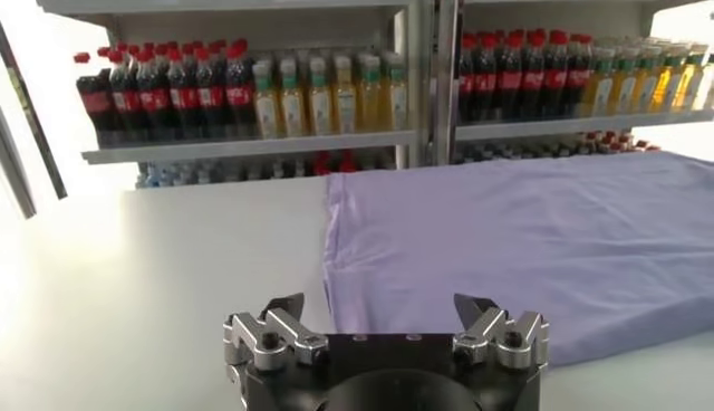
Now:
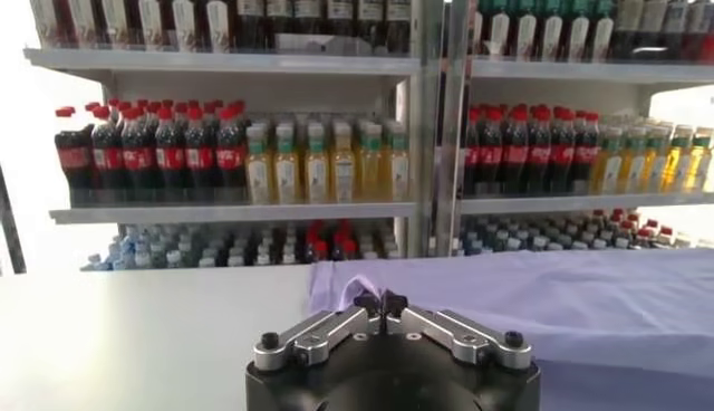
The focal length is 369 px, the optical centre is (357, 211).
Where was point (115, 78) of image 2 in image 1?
[118, 22]
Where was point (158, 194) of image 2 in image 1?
[177, 133]
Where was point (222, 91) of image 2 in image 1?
[223, 30]
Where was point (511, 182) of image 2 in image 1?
[505, 108]
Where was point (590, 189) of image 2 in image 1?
[582, 112]
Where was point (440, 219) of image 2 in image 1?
[437, 146]
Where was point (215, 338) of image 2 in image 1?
[254, 223]
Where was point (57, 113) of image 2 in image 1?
[75, 59]
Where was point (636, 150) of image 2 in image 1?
[628, 71]
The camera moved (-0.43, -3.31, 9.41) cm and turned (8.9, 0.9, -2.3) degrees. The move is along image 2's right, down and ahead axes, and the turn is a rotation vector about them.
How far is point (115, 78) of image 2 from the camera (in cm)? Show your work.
Match in image 1: (118, 22)
Lens distortion: small
With the camera's turn undone = (118, 22) rotated by (-8.9, -0.9, 2.3) degrees = (132, 79)
Disparity in x = 132 − 115 = 17 px
Pixels from centre = 132 − 357 = -225 px
Depth = (focal length × move right − pixels from centre × move ahead) ÷ disparity = (369 × (-0.43) − (-225) × 9.41) ÷ 17 = (-158.67 − (-2117.25)) ÷ 17 = 1958.58 ÷ 17 = 115.2 cm
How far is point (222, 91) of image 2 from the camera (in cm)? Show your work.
Match in image 1: (223, 30)
Lens distortion: small
With the camera's turn undone = (223, 30) rotated by (-8.9, -0.9, 2.3) degrees = (231, 91)
Disparity in x = 231 − 222 = 9 px, too small to triangulate
Estimated depth ≈ 118.5 cm
